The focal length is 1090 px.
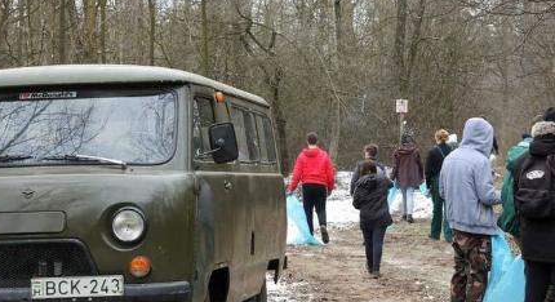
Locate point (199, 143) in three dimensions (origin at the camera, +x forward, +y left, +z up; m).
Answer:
(7.79, 0.55, 0.05)

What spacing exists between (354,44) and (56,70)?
101ft

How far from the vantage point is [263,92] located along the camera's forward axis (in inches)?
1606

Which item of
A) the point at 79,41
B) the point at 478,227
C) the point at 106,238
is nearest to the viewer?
the point at 106,238

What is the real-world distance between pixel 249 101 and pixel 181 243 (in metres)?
3.22

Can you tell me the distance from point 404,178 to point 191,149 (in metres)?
15.4

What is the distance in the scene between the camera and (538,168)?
8191 mm

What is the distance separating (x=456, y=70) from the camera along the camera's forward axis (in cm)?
4019

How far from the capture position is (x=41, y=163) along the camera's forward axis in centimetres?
740

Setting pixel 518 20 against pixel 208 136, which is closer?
pixel 208 136

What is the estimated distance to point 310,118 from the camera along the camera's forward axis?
4468 cm

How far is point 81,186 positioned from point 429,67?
34.0 m

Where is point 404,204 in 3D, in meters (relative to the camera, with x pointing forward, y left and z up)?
(23.32, -2.74, -1.16)

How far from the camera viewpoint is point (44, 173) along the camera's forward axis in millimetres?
7222

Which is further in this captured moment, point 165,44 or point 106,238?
point 165,44

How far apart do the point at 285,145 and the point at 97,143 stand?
33.7 meters

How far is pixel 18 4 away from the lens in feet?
92.4

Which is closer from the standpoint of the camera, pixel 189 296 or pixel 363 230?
pixel 189 296

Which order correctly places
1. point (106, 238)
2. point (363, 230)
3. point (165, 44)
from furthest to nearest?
point (165, 44) > point (363, 230) > point (106, 238)

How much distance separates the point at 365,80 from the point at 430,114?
2.72 m

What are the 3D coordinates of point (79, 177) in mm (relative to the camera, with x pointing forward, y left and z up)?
(7043, 1261, -169)

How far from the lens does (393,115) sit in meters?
39.7

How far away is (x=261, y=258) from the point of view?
952cm
